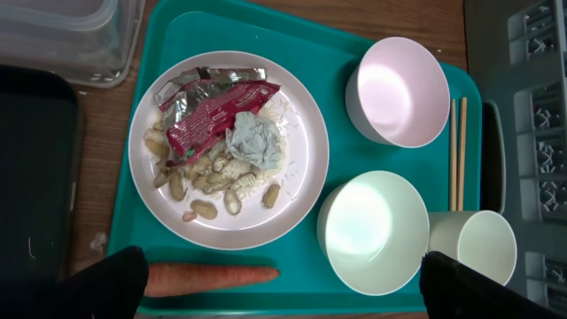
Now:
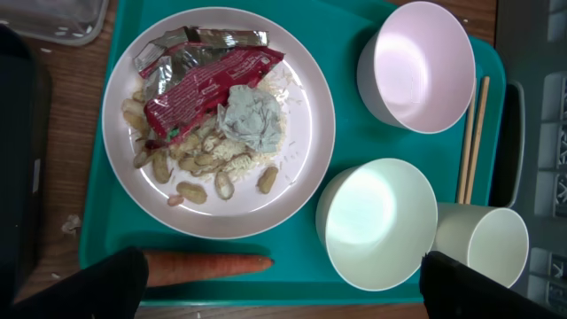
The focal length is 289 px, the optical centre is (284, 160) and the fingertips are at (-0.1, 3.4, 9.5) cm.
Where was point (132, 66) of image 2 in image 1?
[153, 101]
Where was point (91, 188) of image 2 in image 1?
[117, 208]
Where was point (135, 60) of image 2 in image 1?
[156, 97]
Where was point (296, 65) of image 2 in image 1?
[291, 94]
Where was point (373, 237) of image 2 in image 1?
[371, 248]
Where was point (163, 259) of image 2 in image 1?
[180, 269]
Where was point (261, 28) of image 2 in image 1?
[260, 66]
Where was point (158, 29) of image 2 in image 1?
[175, 70]
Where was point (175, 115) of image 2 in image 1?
[192, 137]
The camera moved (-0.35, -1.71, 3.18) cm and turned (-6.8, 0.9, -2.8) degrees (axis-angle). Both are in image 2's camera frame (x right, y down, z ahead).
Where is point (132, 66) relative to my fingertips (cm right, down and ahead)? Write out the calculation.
In image 1: (153, 101)
Lens distortion: small
Corrected for the turn = (153, 101) rotated by (6.8, -0.9, 2.8) degrees = (147, 57)
Shift in x = 147 - 132 = 15 px
Pixels from centre = 147 - 284 = -137 px
Depth = (focal length · move right - pixels from centre · move ahead) / shift = (289 · (-0.35) - (-137) · 3.18) / 15 = (-101.15 - (-435.66)) / 15 = 334.51 / 15 = 22.3 cm
Right of the camera ≈ -11.9 cm
Down from the camera ≈ -7.3 cm
Offset = (right, down, depth) - fingertips = (-11.9, -7.3, 22.3) - (-0.1, 3.4, 9.5) = (-11.8, -10.7, 12.8) cm
If I closed now, would that point be between the fingertips? no
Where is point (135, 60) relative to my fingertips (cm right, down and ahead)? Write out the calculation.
In image 1: (156, 97)
Lens distortion: small
Corrected for the turn = (156, 97) rotated by (6.8, -0.9, 2.8) degrees = (150, 53)
Shift in x = 150 - 135 = 15 px
Pixels from centre = 150 - 284 = -134 px
Depth = (focal length · move right - pixels from centre · move ahead) / shift = (289 · (-0.35) - (-134) · 3.18) / 15 = (-101.15 - (-426.12)) / 15 = 324.97 / 15 = 21.7 cm
Right of the camera = (x - centre x) · depth / focal length = (135 - 284) · 21.7 / 289 = -11.2 cm
Down from the camera = (y - centre y) · depth / focal length = (60 - 160) · 21.7 / 289 = -7.5 cm
Offset = (right, down, depth) - fingertips = (-11.2, -7.5, 21.7) - (-0.1, 3.4, 9.5) = (-11.1, -10.9, 12.2) cm
If I closed now, would that point be between the fingertips? no
